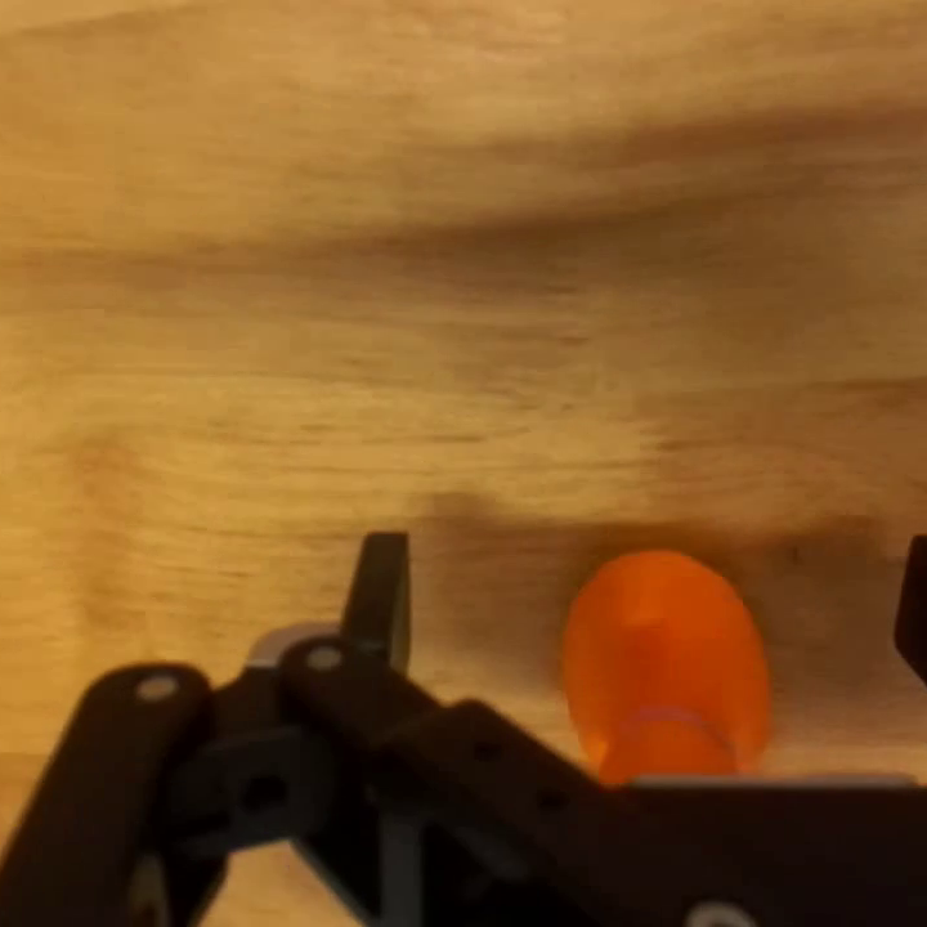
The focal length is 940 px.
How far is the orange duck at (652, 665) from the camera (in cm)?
16.6
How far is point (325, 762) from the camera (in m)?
0.111
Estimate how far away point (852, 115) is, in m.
0.152
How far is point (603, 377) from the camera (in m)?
0.171
